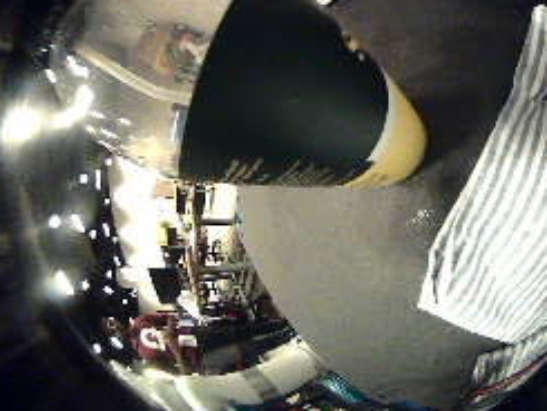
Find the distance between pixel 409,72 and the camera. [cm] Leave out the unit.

8.8

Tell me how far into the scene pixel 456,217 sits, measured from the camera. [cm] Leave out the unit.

7.2

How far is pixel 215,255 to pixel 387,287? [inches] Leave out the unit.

147.2

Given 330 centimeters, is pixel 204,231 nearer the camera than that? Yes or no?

No.

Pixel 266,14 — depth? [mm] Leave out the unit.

21

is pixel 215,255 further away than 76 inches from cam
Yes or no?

Yes.

